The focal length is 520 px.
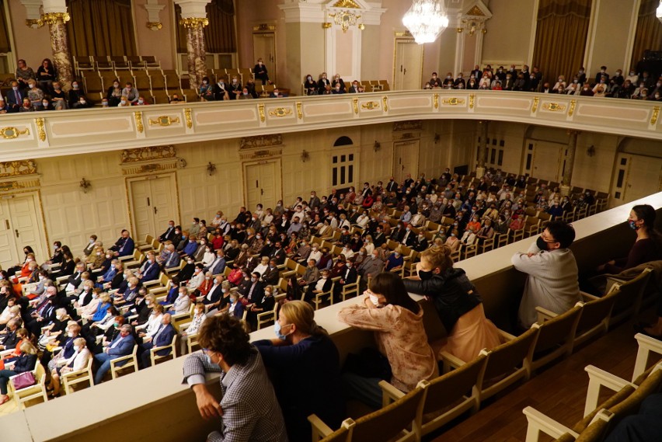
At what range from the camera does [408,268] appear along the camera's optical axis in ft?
34.9

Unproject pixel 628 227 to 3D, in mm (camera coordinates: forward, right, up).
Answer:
(5223, 2990, -70)

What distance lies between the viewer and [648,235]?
169 inches

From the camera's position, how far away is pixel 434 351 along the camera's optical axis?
3.48 m

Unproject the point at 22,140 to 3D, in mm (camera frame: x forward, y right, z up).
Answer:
(10344, -6138, 1590)

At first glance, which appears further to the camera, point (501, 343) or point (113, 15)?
point (113, 15)

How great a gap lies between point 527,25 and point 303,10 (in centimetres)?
802

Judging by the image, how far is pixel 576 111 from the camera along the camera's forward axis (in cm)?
1455

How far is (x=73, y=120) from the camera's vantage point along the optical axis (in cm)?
1088

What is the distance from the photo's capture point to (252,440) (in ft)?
7.84

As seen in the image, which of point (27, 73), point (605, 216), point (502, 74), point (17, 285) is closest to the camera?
point (605, 216)

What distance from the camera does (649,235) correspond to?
4301 millimetres

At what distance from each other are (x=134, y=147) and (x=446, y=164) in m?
12.4

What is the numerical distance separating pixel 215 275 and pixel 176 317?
2010mm

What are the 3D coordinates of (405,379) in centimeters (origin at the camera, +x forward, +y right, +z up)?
(303, 43, -92)

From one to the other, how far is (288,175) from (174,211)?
3710 millimetres

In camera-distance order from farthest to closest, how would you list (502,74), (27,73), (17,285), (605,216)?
(502,74), (27,73), (17,285), (605,216)

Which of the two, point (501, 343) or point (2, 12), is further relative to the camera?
point (2, 12)

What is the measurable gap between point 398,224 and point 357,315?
10.2m

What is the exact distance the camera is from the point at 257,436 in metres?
2.39

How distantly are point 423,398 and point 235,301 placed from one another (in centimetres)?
622

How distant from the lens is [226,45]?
58.3 ft
